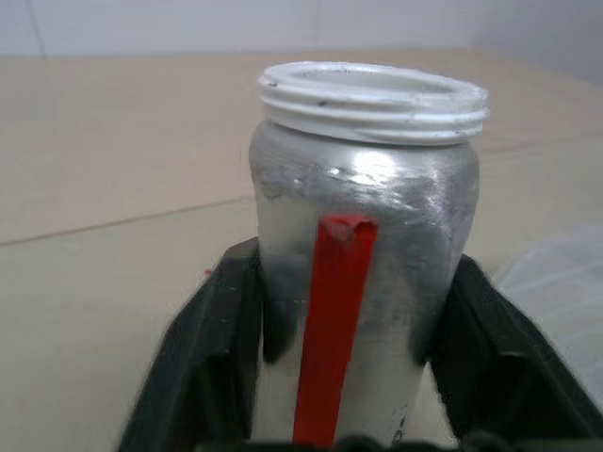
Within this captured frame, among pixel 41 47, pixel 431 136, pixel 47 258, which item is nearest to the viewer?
pixel 431 136

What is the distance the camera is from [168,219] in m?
0.216

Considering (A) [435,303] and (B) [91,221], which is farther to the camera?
(B) [91,221]

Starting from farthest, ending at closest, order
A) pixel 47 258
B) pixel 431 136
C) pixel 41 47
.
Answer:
pixel 41 47 > pixel 47 258 > pixel 431 136

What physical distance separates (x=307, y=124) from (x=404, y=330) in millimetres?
41

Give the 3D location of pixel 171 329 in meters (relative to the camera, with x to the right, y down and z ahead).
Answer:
(-0.022, 0.017, 0.064)

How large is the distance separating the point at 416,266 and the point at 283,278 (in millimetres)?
24

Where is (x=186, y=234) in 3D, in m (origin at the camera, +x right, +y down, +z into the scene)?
(-0.064, 0.004, 0.206)

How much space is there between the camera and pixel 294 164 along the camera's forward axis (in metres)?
0.062

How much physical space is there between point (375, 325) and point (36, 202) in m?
0.231

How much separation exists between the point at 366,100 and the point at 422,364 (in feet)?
0.189

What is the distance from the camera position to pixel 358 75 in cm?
7.8

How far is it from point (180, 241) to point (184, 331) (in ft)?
0.477

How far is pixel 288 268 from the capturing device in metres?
0.069

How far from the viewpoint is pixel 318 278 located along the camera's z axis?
0.206ft

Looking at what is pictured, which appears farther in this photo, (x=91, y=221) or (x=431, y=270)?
(x=91, y=221)

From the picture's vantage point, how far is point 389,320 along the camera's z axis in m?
0.067

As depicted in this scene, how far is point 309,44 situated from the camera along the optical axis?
597 millimetres

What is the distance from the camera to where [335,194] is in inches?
2.34

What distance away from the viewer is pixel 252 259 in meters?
0.080

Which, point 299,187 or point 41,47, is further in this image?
point 41,47

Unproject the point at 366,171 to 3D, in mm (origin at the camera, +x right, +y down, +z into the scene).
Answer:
(10, -9, 59)
